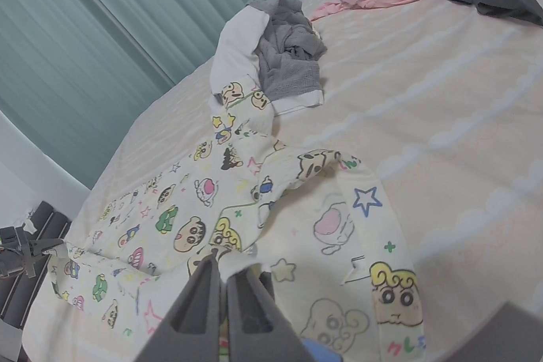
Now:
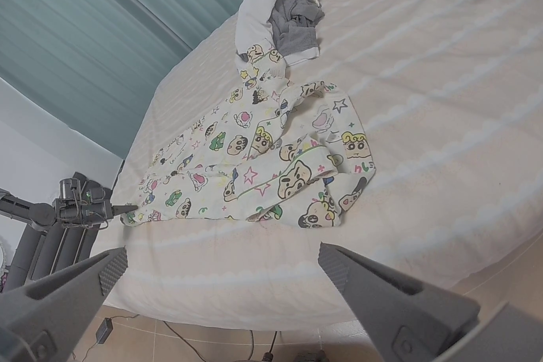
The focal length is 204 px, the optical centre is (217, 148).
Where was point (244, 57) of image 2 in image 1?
[219, 98]
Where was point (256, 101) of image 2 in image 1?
[227, 165]
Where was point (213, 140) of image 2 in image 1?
[162, 215]
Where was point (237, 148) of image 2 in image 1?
[189, 240]
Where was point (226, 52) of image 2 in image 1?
[205, 91]
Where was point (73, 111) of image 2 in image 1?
[48, 135]
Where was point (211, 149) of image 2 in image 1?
[158, 229]
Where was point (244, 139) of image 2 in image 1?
[202, 226]
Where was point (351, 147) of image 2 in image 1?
[387, 298]
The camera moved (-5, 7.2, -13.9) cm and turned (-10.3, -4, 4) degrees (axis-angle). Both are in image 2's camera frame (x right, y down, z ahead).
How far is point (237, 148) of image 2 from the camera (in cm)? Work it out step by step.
Match in image 1: (189, 240)
Lens distortion: too large to triangulate
Depth ≈ 39.9 cm
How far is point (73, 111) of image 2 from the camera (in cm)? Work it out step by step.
Match in image 1: (48, 135)
Lens distortion: too large to triangulate
Depth ≈ 193.8 cm
